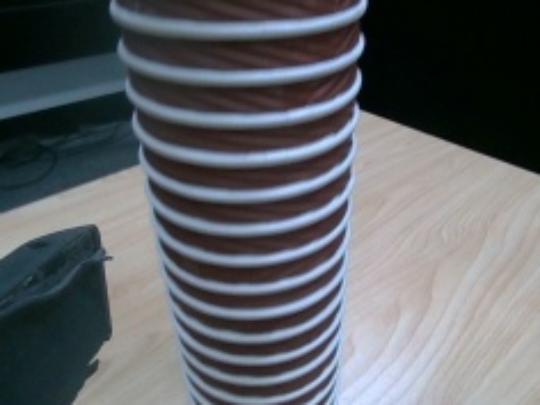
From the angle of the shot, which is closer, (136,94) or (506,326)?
(136,94)

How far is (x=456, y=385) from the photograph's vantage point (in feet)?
1.003

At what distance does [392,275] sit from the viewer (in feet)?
1.298

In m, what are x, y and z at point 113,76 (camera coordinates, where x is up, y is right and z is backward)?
(0.471, -0.584, -1.911)

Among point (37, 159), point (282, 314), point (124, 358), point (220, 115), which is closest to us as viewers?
point (220, 115)

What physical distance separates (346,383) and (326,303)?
11.9cm

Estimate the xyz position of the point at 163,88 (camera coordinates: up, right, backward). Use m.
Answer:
(0.036, -0.033, -0.160)

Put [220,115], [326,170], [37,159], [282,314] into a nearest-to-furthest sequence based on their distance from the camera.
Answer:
[220,115] → [326,170] → [282,314] → [37,159]

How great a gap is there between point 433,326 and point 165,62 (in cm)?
27.8

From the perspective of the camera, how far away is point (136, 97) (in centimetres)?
17.2

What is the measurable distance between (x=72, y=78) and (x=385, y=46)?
1120 mm

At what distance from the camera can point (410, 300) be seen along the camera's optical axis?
371mm

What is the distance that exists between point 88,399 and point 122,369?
0.027 metres

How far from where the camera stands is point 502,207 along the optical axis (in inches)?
18.72

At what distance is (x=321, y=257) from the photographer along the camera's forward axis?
0.200 metres

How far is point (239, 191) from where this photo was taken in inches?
6.75

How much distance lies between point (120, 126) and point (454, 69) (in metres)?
1.559

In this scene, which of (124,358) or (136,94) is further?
(124,358)

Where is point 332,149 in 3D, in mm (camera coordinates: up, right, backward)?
(19, 23, -177)

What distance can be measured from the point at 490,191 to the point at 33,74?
1.706m

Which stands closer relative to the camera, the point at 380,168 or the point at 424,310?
the point at 424,310

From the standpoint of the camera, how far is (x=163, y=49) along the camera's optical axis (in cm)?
15.3

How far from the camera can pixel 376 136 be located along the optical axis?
621 mm
